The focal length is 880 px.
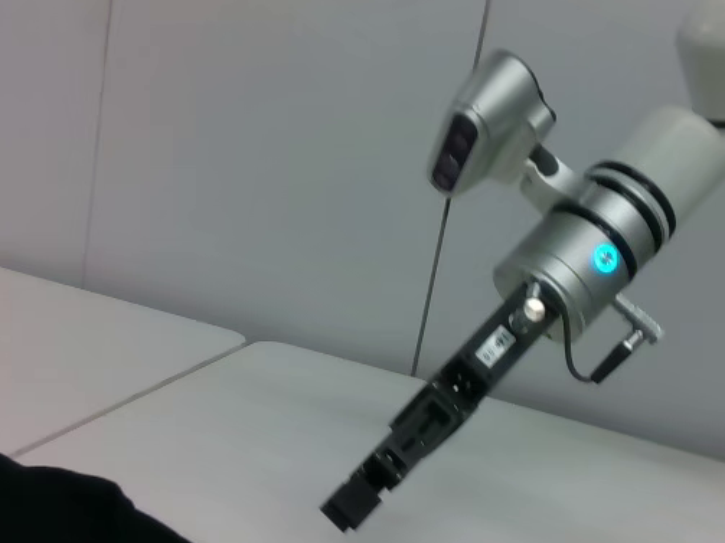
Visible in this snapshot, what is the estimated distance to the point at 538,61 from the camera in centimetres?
79.9

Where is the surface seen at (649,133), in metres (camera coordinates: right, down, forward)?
(0.161, -0.078, 0.497)

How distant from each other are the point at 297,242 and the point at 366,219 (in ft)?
0.249

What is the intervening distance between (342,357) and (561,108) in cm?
32.1

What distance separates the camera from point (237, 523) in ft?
1.693

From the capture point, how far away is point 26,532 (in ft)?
1.465

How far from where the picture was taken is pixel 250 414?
2.243 feet

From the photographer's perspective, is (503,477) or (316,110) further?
(316,110)

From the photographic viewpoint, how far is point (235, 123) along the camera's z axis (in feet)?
2.891

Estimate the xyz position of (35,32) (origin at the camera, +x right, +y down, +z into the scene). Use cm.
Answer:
(-33.4, -24.4, 91.9)

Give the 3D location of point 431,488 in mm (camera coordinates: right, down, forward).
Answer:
(48, 152, 608)

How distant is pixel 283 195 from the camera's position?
34.68 inches

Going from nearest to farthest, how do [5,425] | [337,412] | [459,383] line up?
1. [459,383]
2. [5,425]
3. [337,412]

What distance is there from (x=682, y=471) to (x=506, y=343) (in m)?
0.374

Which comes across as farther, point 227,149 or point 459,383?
point 227,149

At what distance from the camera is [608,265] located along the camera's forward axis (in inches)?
18.27

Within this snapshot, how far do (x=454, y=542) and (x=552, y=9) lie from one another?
0.484 meters

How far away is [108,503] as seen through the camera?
47.9 cm

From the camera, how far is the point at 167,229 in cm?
91.6

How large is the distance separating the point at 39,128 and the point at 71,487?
54.6 centimetres

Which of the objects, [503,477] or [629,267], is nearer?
[629,267]

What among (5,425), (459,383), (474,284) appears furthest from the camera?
(474,284)

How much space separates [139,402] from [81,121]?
0.377 m
